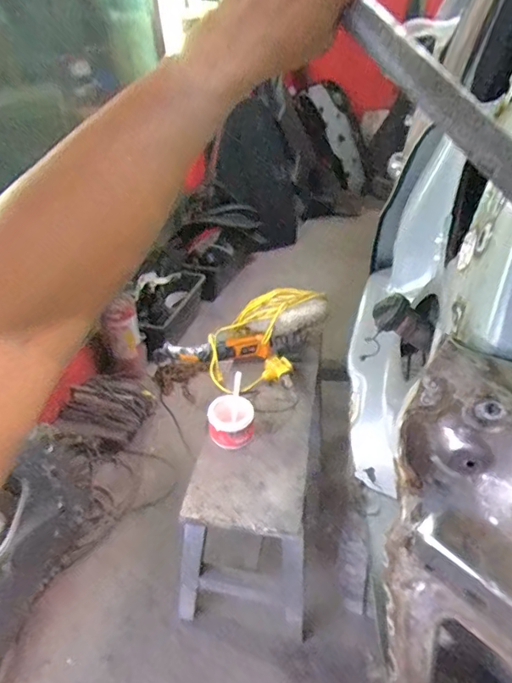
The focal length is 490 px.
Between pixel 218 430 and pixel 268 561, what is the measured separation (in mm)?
447

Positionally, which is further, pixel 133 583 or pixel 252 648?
pixel 133 583

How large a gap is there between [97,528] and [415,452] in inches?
55.18

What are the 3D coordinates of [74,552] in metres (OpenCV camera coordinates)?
(-0.574, 0.665, 1.539)

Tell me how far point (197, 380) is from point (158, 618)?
1069 millimetres

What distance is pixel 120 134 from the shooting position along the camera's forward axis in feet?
0.94

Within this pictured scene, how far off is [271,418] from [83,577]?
812 millimetres

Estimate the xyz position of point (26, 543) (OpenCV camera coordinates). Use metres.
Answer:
(-0.664, 0.586, 1.412)

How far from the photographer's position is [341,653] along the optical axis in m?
1.25

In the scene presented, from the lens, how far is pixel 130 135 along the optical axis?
0.953 ft

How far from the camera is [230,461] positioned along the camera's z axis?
1.12 meters

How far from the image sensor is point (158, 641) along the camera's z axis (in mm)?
1371

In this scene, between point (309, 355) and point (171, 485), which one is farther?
point (171, 485)

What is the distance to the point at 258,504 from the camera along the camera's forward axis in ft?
3.33

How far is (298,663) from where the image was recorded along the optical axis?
1277 mm

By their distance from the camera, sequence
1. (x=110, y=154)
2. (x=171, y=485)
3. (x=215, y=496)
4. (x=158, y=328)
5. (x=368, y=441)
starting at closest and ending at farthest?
1. (x=110, y=154)
2. (x=368, y=441)
3. (x=215, y=496)
4. (x=171, y=485)
5. (x=158, y=328)

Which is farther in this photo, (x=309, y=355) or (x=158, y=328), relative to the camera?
(x=158, y=328)

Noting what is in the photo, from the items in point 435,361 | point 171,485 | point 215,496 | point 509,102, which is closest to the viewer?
point 435,361

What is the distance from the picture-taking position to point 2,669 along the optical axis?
1.30m

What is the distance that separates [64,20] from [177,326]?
2107 millimetres

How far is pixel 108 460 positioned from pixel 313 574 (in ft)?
2.87

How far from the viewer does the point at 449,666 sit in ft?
2.04

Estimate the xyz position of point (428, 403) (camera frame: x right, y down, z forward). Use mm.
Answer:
(180, 65, 508)
